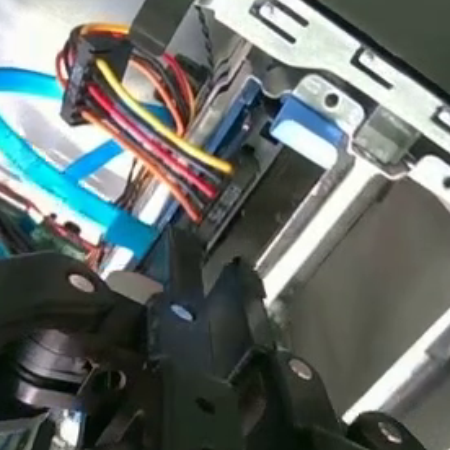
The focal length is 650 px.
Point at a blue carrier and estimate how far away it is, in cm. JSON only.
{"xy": [305, 119], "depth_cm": 15.1}
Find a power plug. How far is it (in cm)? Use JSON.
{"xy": [79, 75], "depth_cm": 16.3}
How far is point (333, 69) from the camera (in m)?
0.138
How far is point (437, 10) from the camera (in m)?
0.126
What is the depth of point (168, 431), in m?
0.085
